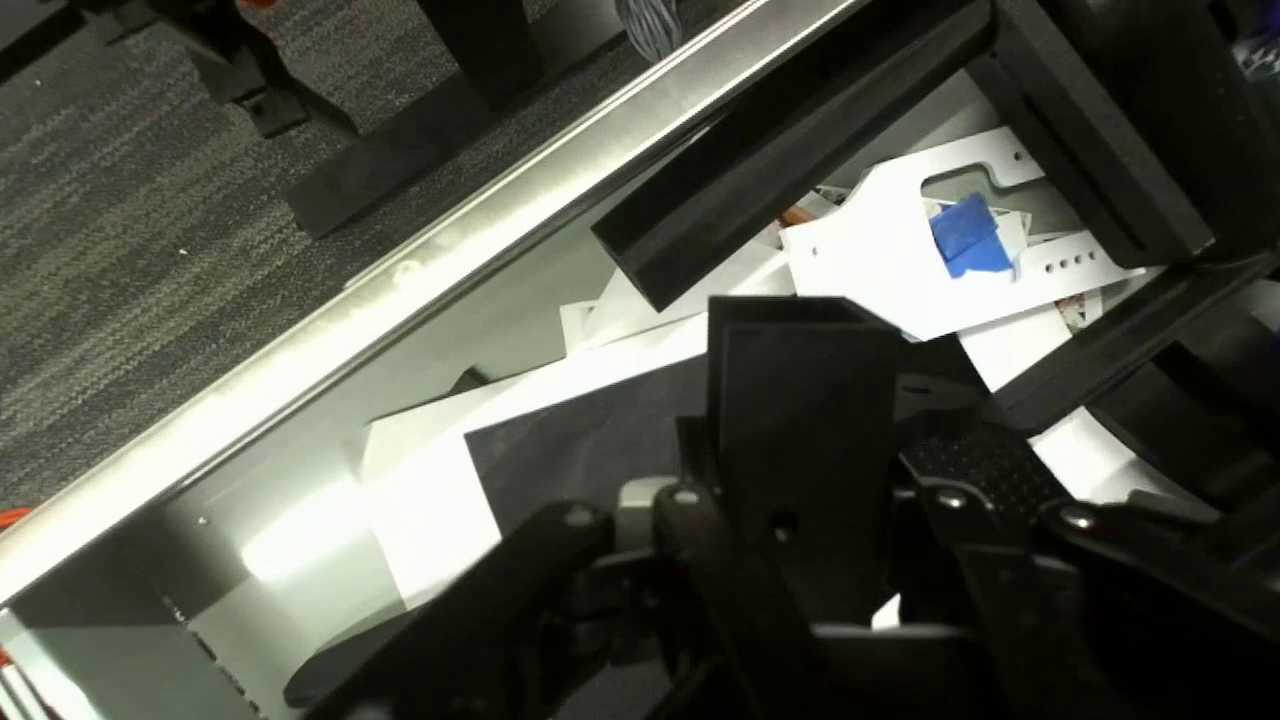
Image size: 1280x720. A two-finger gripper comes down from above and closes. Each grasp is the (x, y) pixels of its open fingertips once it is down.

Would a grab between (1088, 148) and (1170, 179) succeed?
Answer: No

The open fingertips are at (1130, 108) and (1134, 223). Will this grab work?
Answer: No

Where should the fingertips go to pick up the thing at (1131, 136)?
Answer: [[1090, 193], [1167, 128]]

